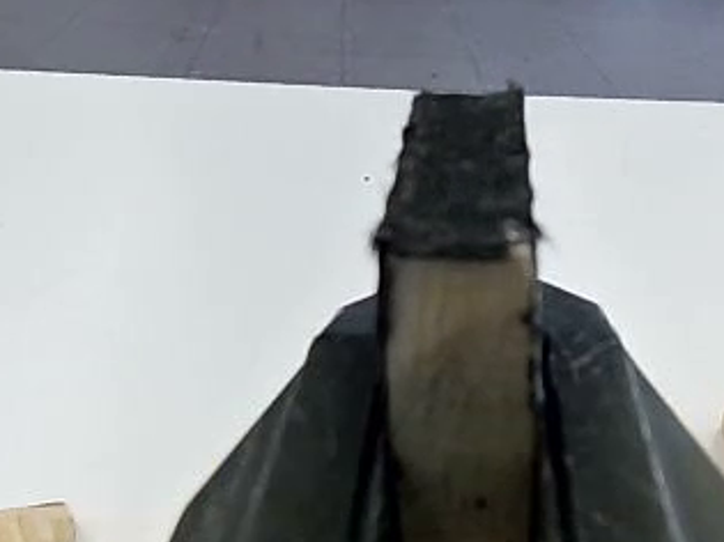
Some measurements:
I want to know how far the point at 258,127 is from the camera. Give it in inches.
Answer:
approximately 15.1 inches
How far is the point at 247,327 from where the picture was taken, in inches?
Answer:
approximately 10.2 inches
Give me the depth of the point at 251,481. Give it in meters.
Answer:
approximately 0.063 meters
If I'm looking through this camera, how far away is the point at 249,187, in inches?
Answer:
approximately 13.2 inches
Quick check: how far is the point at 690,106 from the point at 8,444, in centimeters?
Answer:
approximately 40.3 centimeters
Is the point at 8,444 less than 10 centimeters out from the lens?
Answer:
no
